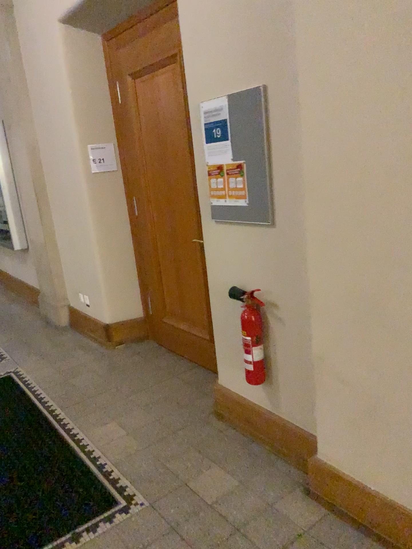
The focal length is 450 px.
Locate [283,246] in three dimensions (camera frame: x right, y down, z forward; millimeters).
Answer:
(356, -99, 2070)

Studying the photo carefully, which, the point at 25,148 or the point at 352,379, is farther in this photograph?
the point at 25,148

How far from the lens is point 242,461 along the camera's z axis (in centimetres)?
235

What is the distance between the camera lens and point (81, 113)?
141 inches

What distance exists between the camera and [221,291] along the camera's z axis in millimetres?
2531

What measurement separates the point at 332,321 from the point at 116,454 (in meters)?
1.46

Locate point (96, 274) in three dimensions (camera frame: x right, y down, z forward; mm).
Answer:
(-944, 53, 3961)

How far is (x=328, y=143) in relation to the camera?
1604 mm

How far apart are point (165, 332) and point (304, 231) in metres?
2.25

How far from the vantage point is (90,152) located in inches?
145

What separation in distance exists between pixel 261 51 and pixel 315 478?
187 centimetres

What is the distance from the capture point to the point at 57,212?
4.42m

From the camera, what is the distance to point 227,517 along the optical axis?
2002mm

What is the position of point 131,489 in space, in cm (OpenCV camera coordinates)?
(-36, 108, 223)

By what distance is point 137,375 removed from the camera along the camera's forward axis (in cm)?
344

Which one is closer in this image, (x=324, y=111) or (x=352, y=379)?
(x=324, y=111)

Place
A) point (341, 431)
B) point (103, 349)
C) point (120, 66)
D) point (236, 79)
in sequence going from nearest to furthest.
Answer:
1. point (341, 431)
2. point (236, 79)
3. point (120, 66)
4. point (103, 349)

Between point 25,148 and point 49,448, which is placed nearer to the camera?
point 49,448

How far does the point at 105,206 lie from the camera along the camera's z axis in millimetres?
3818

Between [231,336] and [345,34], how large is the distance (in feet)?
5.20

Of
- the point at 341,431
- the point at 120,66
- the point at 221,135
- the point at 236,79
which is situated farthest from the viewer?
the point at 120,66

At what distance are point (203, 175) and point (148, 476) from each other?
156cm

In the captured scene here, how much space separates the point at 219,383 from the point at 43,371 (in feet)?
5.58
